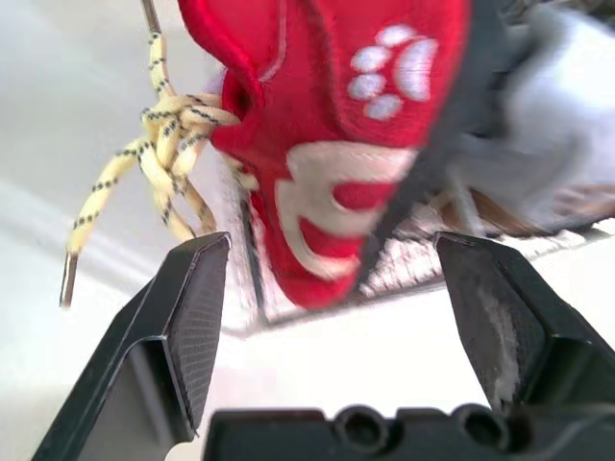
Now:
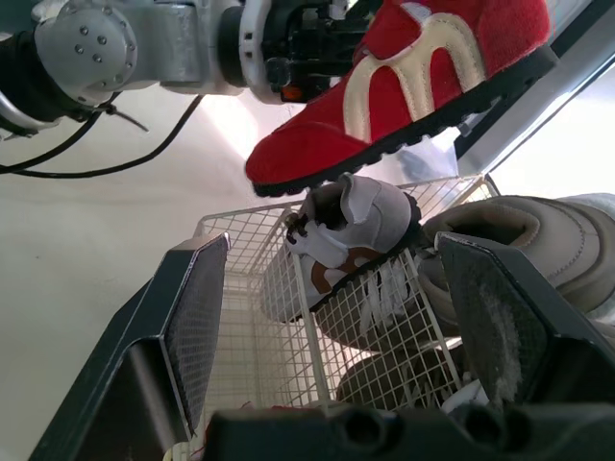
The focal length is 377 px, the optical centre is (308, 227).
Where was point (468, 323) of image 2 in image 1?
on the gripper
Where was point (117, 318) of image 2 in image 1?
on the gripper
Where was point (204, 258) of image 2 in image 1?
on the gripper
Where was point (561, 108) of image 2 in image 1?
out of view
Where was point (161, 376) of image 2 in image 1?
on the gripper
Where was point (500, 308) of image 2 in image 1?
on the gripper
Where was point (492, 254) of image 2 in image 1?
on the gripper
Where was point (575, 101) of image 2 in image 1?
out of view
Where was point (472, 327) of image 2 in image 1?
on the gripper
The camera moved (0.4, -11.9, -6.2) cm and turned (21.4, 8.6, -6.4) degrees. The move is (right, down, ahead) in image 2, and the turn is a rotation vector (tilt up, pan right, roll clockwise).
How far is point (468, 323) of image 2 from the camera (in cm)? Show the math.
In image 1: it moves with the camera, so can't triangulate
Depth by eye ≈ 8.6 cm
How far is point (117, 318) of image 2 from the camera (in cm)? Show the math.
In image 1: it moves with the camera, so can't triangulate
Depth by eye ≈ 6.2 cm
